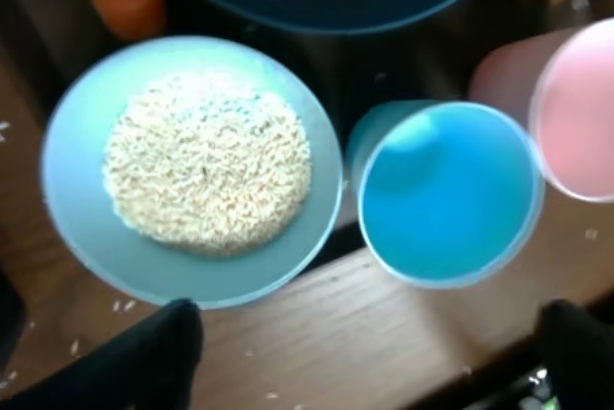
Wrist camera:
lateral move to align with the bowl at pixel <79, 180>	left: 12.3 centimeters
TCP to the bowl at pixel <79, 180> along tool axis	9.1 centimeters
